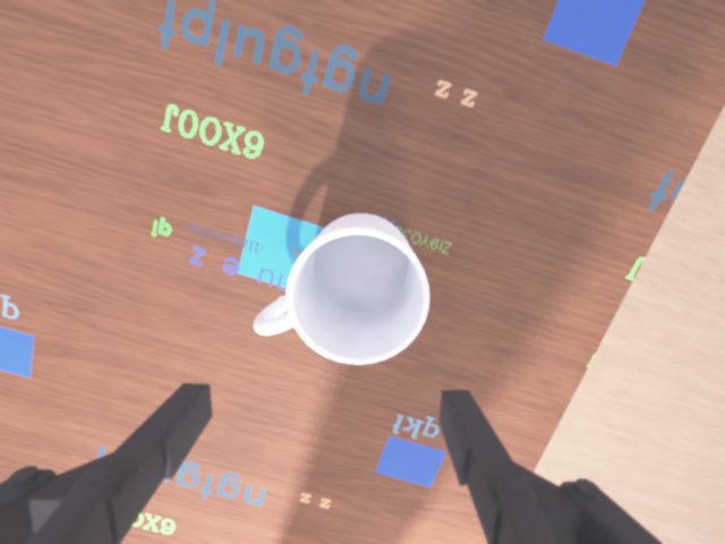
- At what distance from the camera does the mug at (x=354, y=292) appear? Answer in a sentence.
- Measured from the camera, the mug at (x=354, y=292) is 29.0 cm away.
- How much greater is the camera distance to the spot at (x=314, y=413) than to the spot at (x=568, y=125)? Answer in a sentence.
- Along the optical axis, the spot at (x=314, y=413) lies beyond the spot at (x=568, y=125) by 6.2 cm.
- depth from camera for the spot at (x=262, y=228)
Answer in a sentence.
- From the lens, the spot at (x=262, y=228) is about 28.3 cm away.
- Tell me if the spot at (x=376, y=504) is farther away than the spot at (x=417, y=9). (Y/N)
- Y
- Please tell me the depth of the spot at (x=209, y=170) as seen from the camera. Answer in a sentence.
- The camera is separated from the spot at (x=209, y=170) by 27.3 cm.
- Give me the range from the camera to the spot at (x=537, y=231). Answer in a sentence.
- The spot at (x=537, y=231) is at a depth of 28.0 cm.
